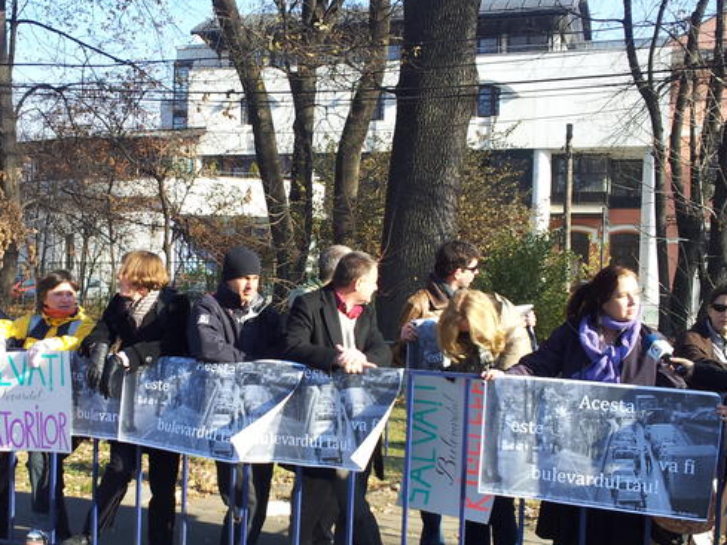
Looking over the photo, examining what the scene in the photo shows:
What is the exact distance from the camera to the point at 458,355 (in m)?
4.99

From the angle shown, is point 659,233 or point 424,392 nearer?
point 424,392

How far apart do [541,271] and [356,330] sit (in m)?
9.09

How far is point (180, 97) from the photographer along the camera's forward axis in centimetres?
1863

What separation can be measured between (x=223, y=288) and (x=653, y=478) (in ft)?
7.96

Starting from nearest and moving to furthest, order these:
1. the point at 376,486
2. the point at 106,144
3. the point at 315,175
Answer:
1. the point at 376,486
2. the point at 106,144
3. the point at 315,175

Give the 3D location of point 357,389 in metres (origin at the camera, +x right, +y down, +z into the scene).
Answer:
(-0.03, 0.58, 4.81)

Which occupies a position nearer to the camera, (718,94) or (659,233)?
(718,94)

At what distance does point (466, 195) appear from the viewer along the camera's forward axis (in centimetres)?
2491

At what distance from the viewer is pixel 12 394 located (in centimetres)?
542

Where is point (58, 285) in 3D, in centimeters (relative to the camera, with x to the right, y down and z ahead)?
(-178, 8, 568)

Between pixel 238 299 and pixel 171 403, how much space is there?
0.67 m

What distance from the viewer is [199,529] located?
256 inches

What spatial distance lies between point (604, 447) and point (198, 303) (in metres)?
2.18

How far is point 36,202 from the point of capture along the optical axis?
69.4 ft

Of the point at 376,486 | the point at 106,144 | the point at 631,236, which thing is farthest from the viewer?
the point at 631,236

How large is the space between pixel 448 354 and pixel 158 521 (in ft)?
6.09

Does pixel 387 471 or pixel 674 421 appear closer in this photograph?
pixel 674 421

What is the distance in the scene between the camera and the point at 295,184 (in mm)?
16298

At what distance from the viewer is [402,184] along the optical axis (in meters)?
10.9

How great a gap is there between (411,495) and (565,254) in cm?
1056

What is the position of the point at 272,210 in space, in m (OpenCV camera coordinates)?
(-1.40, -0.96, 15.23)

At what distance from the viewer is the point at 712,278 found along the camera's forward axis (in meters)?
16.9
